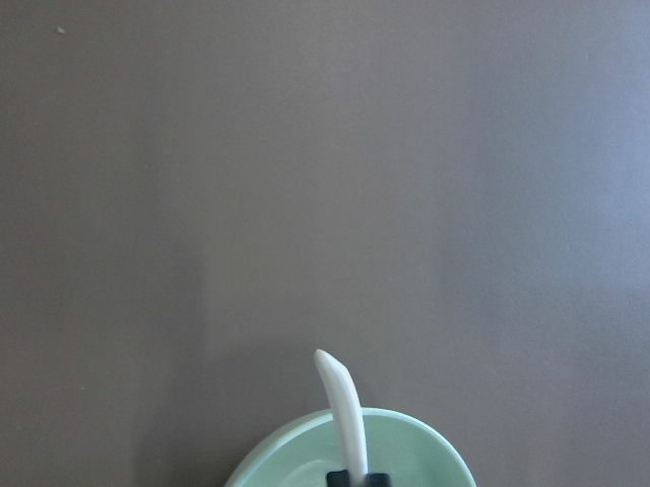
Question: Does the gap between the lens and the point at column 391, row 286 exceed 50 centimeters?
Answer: No.

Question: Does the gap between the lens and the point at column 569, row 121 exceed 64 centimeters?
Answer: No.

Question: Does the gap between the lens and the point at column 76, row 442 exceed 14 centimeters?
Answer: Yes.

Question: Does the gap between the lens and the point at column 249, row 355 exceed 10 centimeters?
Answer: Yes.

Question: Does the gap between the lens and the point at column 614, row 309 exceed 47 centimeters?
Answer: No.

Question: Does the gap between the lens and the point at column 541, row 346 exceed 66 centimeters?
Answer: No.

